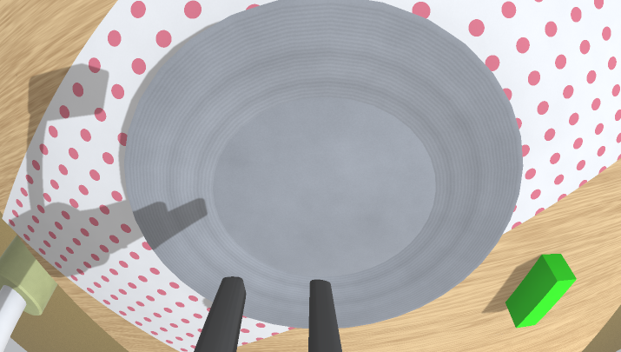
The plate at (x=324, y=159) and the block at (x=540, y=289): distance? 23.4 centimetres
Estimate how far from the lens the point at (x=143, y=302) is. 28.0 centimetres
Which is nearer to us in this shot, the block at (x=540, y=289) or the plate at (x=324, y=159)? the plate
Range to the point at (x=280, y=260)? 22.9 centimetres
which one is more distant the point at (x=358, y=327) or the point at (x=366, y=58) the point at (x=358, y=327)
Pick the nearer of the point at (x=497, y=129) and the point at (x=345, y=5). the point at (x=345, y=5)
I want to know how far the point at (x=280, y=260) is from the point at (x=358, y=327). 12.8 centimetres
